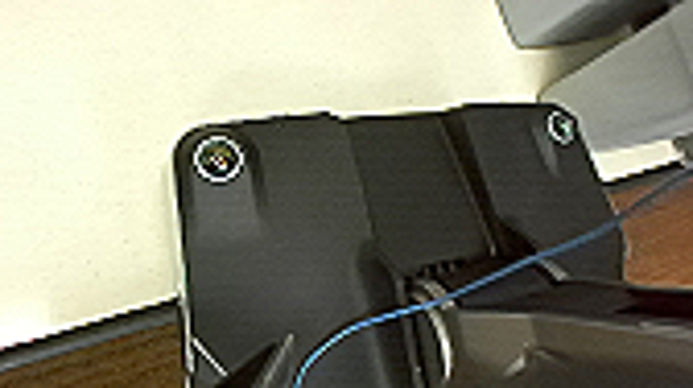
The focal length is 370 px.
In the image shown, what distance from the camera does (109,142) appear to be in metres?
0.67

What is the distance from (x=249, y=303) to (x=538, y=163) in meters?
0.47

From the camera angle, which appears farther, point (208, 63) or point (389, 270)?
point (208, 63)

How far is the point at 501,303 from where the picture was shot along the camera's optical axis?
0.36 metres

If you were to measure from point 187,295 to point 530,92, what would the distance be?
0.92 meters

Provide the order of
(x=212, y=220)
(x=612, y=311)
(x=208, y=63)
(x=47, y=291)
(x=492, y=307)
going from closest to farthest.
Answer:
1. (x=612, y=311)
2. (x=492, y=307)
3. (x=212, y=220)
4. (x=47, y=291)
5. (x=208, y=63)

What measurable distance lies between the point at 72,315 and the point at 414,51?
870 millimetres

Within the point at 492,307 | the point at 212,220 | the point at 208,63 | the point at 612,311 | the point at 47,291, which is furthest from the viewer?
the point at 208,63

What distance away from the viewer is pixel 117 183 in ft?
2.15

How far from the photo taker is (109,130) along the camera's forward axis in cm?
67.6

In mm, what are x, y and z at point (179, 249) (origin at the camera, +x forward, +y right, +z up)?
(413, -184, -61)

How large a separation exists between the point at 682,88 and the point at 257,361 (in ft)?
2.70

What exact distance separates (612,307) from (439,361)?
166mm

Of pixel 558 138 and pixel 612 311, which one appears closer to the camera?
pixel 612 311

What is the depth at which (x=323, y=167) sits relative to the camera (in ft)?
1.59

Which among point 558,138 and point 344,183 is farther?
point 558,138

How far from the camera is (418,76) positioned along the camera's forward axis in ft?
2.93

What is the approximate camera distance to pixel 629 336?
0.732 feet

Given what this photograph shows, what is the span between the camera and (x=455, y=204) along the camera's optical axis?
55.3 cm

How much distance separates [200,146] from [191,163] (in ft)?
0.07

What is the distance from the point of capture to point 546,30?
2.972ft

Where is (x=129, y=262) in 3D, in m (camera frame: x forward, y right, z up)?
(0.634, -0.367, -0.115)

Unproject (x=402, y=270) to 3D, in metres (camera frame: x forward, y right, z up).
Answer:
(0.491, 0.073, -0.100)
